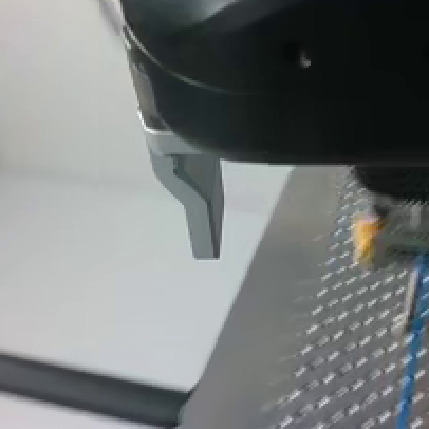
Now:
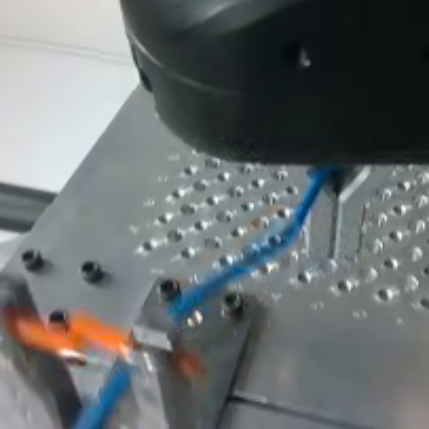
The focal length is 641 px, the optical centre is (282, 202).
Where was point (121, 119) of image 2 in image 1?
[235, 304]
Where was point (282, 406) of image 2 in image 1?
out of view
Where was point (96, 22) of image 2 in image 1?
[129, 155]
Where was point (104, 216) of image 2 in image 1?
[239, 398]
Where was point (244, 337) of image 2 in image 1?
out of view
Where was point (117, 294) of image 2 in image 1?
out of view
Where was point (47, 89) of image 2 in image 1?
[82, 218]
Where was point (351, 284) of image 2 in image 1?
out of view
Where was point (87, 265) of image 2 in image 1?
out of view
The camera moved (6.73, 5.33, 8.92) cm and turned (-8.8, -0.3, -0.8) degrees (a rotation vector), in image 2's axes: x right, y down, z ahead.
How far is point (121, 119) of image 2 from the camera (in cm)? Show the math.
In image 1: (235, 304)
Lens distortion: small
Without the rotation = (235, 304) rotated by (8.8, 0.3, 0.8) degrees = (238, 204)
Parallax in x = 238 − 121 = 117 px
Pixels from centre = 238 − 282 = -44 px
Depth = (focal length × move right − pixels from centre × move ahead) / parallax = (641 × 6.73 − (-44) × 8.92) / 117 = (4313.93 − (-392.48)) / 117 = 4706.41 / 117 = 40.2 cm
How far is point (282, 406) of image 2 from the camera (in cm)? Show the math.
In image 1: out of view, so can't triangulate
Depth by eye ≈ 26.5 cm
